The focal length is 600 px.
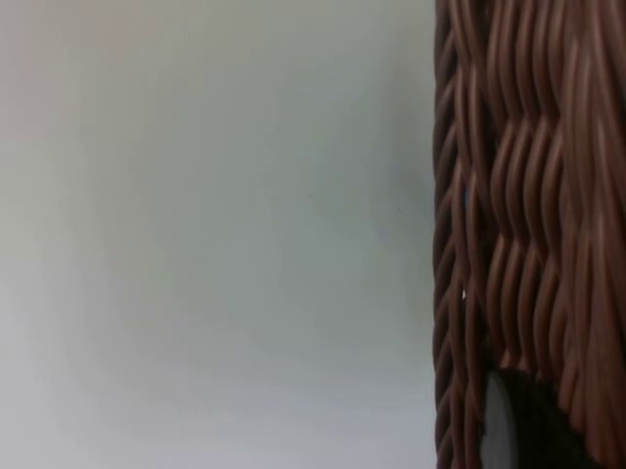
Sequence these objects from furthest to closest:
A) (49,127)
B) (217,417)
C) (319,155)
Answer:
(319,155) > (217,417) > (49,127)

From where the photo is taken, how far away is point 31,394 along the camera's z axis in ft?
0.954

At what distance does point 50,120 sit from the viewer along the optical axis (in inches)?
11.69

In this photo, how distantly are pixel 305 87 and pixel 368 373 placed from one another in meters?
0.177

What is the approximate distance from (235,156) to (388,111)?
0.348ft

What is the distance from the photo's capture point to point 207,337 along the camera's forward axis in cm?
32.7

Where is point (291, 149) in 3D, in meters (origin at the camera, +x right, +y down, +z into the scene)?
(-0.015, -0.056, 0.350)

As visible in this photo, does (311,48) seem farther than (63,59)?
Yes

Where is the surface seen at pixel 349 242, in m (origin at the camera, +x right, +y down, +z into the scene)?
(0.020, -0.001, 0.365)

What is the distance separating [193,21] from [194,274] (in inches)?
5.41

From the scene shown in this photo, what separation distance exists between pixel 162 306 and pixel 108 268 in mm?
34

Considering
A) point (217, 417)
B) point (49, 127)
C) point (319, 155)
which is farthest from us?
point (319, 155)

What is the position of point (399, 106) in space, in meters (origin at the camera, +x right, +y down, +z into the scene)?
(0.052, -0.088, 0.381)

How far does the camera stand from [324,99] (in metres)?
0.359

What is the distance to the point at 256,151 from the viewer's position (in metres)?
0.341

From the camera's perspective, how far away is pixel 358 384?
365 mm

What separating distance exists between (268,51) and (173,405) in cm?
20.3

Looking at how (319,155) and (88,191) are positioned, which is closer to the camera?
(88,191)

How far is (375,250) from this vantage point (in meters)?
0.372

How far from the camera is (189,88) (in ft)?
1.069

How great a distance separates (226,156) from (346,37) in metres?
0.108

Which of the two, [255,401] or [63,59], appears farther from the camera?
[255,401]

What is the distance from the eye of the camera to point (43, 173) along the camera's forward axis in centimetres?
29.5
